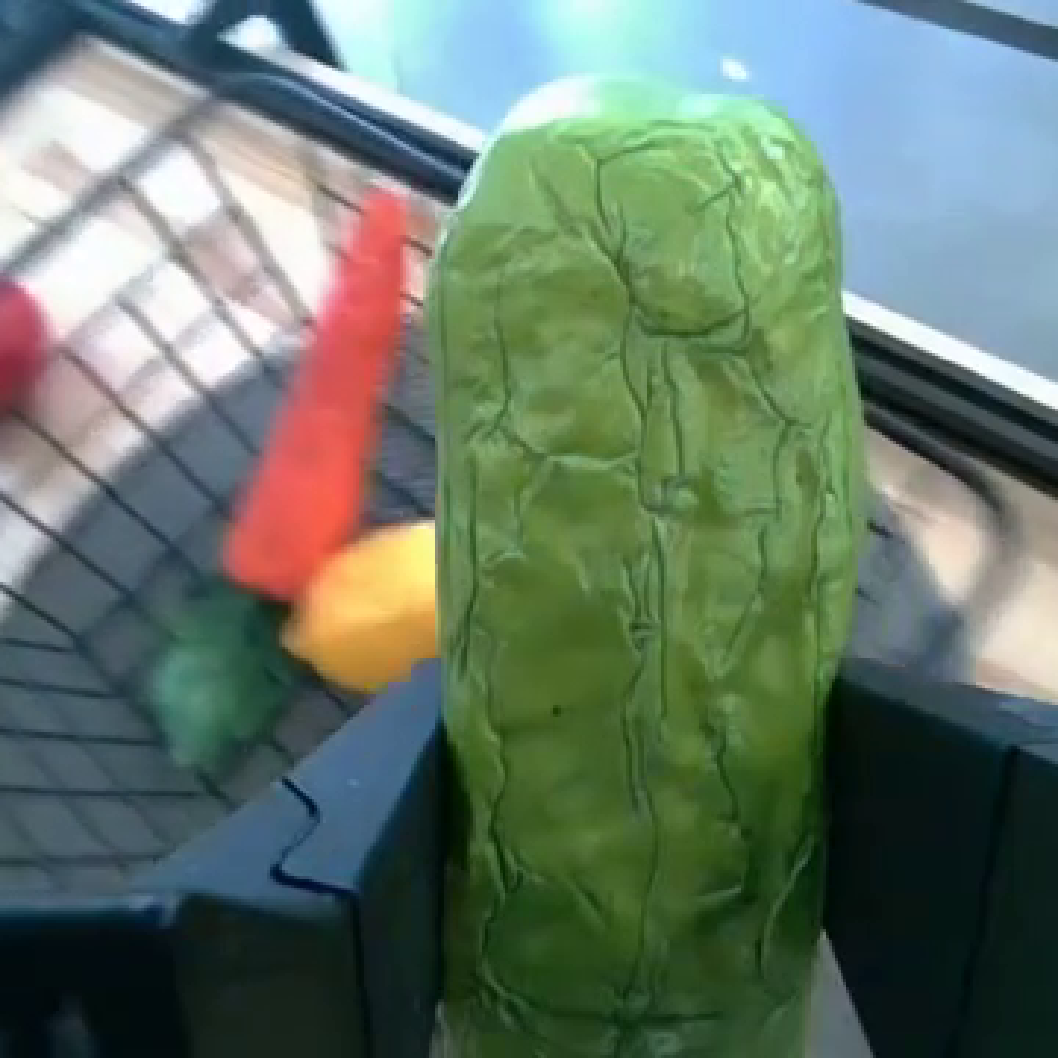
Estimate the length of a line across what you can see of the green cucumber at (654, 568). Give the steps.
Actual size ≈ 3.8 cm
Edges: (439, 571), (856, 566)
Apparent size = √((856 − 439)² + (571 − 566)²) = 417 px
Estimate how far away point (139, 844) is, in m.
0.329
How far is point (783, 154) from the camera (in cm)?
8.3
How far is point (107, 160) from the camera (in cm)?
50.6
